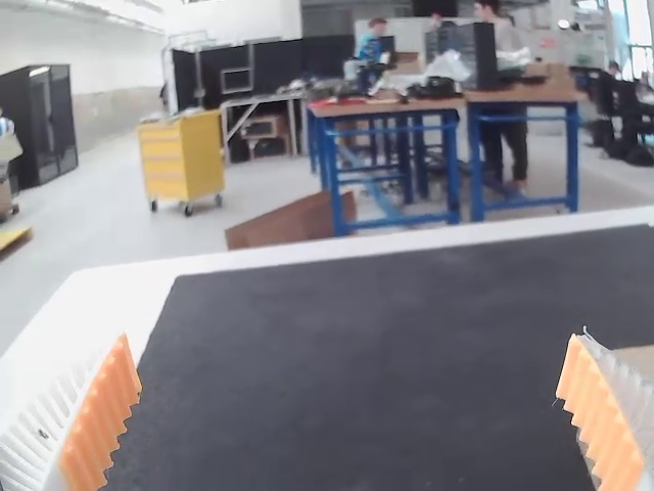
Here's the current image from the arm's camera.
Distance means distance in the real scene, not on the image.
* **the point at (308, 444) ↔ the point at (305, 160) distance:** 598.2 cm
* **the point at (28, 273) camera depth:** 327.6 cm
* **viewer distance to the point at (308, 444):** 46.4 cm
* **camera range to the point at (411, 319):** 69.2 cm
